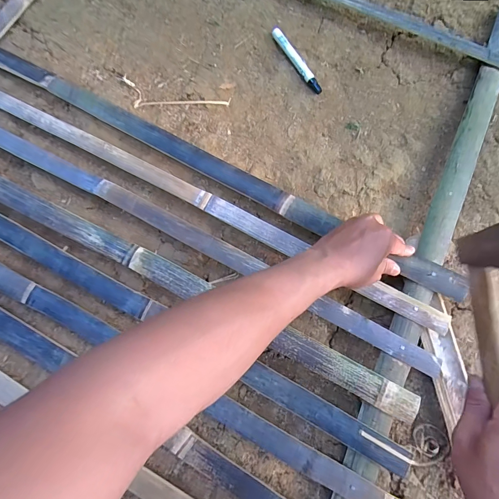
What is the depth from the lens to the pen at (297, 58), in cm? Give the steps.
Opposite edges: (272, 28), (320, 93)
Real size across the line of sight ~ 13.8 cm
Apparent size = sqrt((320 - 272)**2 + (93 - 28)**2) = 81 px
Focal length ~ 320 px
Distance from the camera = focal length * real size / apparent size = 320 * 13.8 / 81 = 54.5 cm
